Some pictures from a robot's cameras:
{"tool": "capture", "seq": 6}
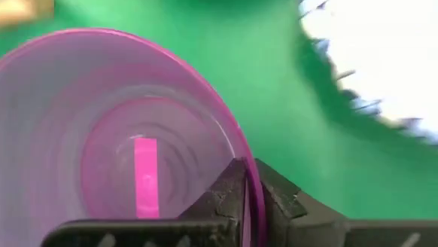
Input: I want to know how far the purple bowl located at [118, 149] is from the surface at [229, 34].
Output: about 11.2 cm
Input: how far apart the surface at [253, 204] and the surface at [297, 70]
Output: about 11.1 cm
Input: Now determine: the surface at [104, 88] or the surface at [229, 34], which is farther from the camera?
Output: the surface at [229, 34]
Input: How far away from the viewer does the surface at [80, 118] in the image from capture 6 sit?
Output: about 13.4 cm
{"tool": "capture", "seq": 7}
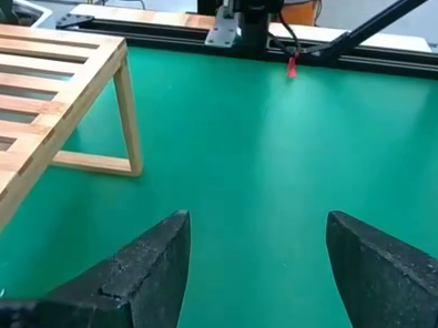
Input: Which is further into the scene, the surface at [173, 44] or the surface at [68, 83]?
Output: the surface at [173, 44]
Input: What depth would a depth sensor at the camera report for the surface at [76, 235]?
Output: about 37.1 cm
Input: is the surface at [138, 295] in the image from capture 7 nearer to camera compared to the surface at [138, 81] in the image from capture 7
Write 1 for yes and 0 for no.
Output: 1
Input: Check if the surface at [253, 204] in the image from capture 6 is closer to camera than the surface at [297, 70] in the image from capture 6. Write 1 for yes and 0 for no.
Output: 1
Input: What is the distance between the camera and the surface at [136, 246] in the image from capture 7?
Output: about 8.1 cm
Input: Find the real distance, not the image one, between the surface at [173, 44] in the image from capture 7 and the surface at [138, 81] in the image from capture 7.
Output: about 12.3 cm
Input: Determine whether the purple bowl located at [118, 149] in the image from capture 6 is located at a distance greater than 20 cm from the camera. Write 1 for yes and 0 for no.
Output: 0
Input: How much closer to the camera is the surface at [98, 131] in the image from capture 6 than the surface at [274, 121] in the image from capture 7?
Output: 37.8 cm
